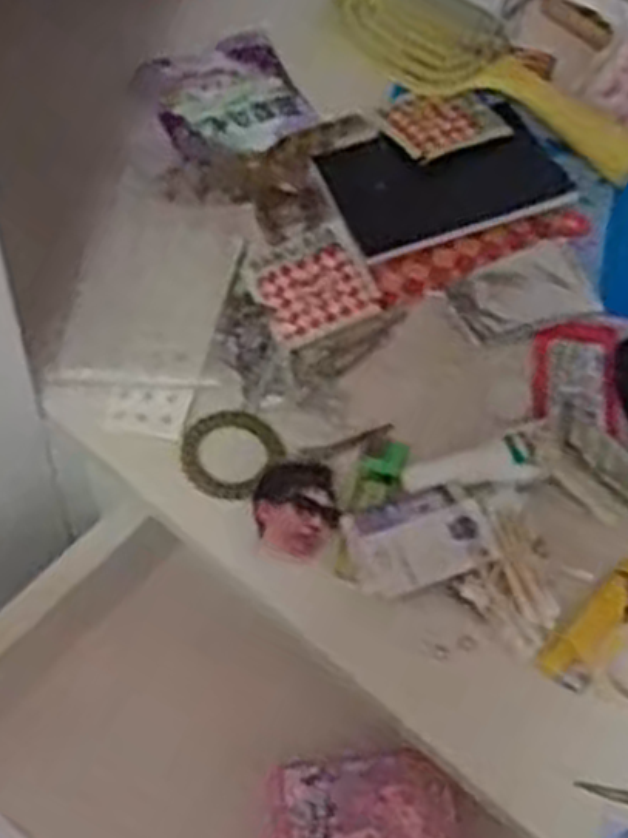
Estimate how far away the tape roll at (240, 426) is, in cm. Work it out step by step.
Edge pixels: (258, 415), (196, 488)
Physical size: about 4.9 cm
Apparent size = sqrt((258 - 196)^2 + (488 - 415)^2) = 96 px
Focal length: about 1220 px
Depth = focal length * physical size / apparent size = 1220 * 4.9 / 96 = 62.3 cm
